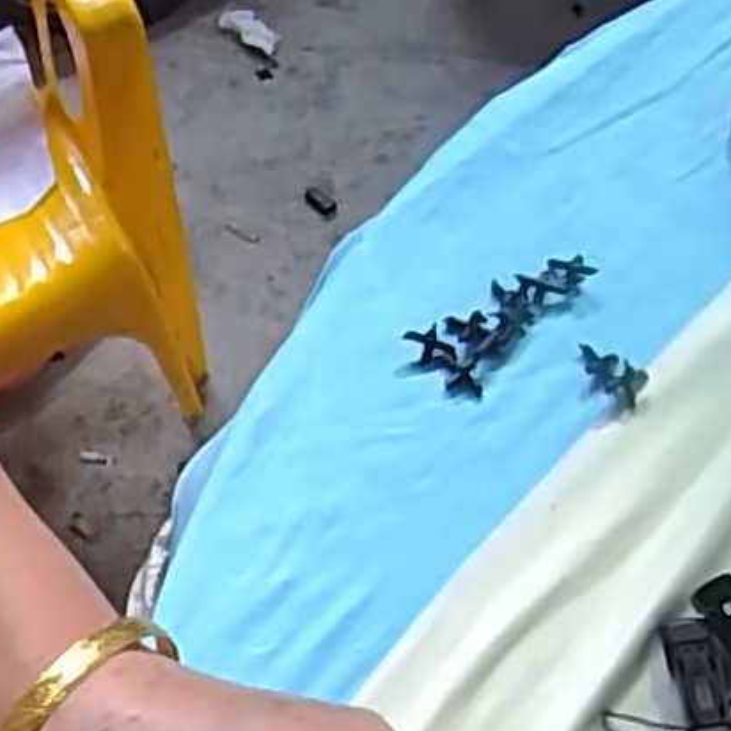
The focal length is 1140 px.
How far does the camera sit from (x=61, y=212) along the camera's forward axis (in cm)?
112.2

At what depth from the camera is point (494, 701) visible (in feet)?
1.583

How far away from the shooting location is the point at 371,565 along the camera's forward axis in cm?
51.3

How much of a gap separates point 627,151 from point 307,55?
123.0cm

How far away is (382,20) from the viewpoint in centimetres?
181.0

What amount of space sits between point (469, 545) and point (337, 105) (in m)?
1.319

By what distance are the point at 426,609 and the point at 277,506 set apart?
83 mm

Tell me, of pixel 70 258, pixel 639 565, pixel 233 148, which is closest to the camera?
pixel 639 565

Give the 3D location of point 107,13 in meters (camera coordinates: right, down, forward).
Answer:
(-0.217, -0.296, 0.969)

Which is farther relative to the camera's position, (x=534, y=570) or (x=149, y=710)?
(x=534, y=570)

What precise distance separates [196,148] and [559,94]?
1097 millimetres

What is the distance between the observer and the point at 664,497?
1.719ft

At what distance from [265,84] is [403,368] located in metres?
1.262

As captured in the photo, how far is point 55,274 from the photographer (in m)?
1.083

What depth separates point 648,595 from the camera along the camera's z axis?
502 millimetres

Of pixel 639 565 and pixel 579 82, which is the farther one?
pixel 579 82

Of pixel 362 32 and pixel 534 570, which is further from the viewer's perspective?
pixel 362 32

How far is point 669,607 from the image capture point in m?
0.498

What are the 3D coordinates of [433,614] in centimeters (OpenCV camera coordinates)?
(3.0, 11.1, 50.2)

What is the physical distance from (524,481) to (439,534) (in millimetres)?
48

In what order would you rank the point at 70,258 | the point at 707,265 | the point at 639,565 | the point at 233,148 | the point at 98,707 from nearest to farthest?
the point at 98,707
the point at 639,565
the point at 707,265
the point at 70,258
the point at 233,148

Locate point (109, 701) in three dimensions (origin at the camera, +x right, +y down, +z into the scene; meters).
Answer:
(-0.055, 0.072, 0.243)

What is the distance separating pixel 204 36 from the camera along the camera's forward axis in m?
1.760
